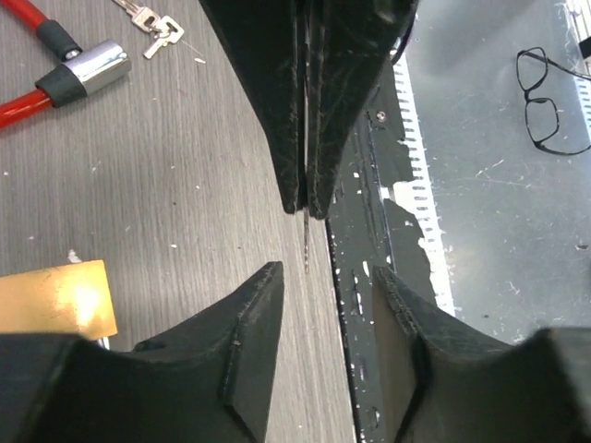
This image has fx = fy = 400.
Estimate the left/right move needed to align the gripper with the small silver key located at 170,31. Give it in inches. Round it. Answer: Left by 5 in.
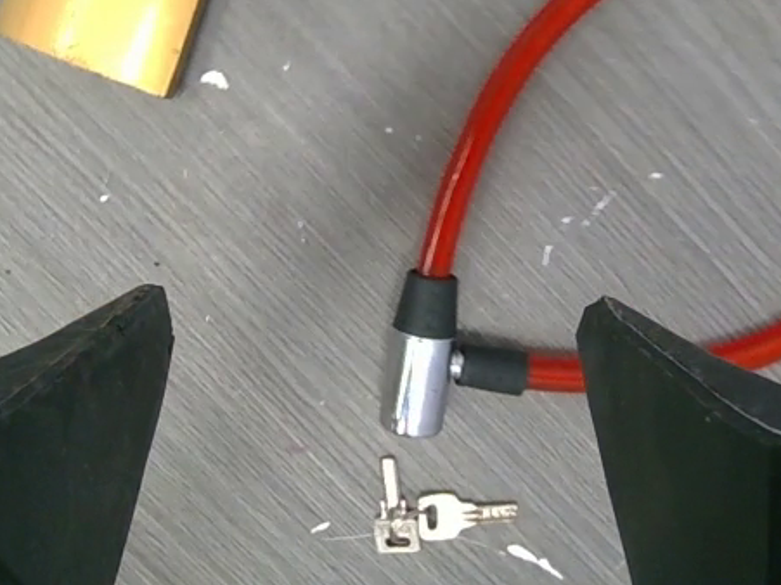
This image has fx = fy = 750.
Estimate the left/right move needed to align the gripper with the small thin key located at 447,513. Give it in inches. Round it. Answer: Right by 1 in.
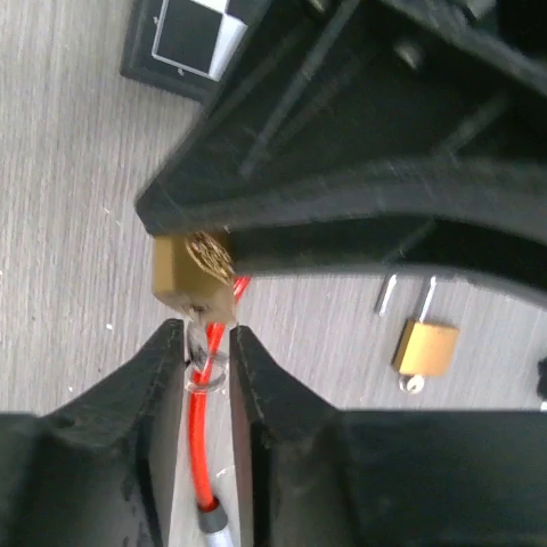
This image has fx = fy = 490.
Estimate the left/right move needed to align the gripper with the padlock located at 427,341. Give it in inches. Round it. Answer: Right by 8 in.
